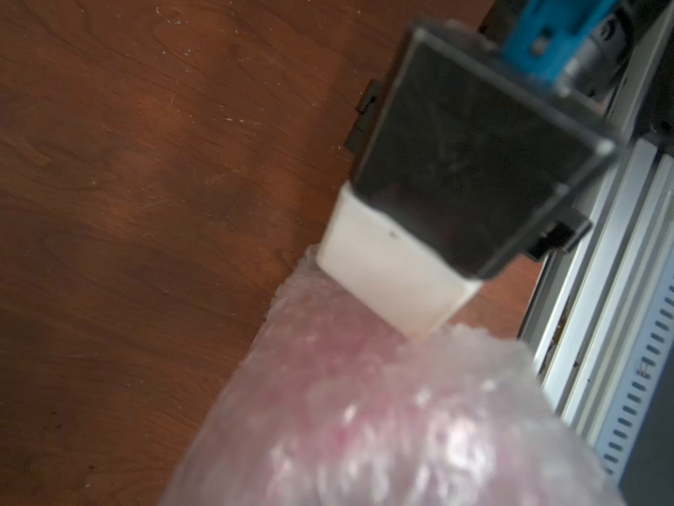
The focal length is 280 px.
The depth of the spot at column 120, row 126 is 0.18 metres.
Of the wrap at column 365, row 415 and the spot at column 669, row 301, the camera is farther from the spot at column 669, row 301.
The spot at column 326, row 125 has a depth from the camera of 0.19 metres.
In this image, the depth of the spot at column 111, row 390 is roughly 0.18 metres.
